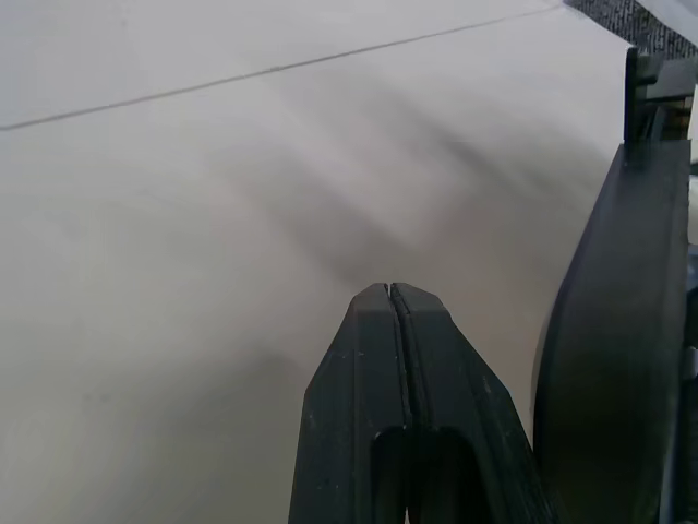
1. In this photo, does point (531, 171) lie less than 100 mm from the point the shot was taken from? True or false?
False.
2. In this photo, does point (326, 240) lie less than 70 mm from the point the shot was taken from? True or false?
False.
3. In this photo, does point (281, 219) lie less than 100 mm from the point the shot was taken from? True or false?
False.
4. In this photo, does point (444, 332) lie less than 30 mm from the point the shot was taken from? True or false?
False.
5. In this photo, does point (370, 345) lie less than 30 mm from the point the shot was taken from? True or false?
False.
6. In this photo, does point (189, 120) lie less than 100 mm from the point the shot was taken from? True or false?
False.
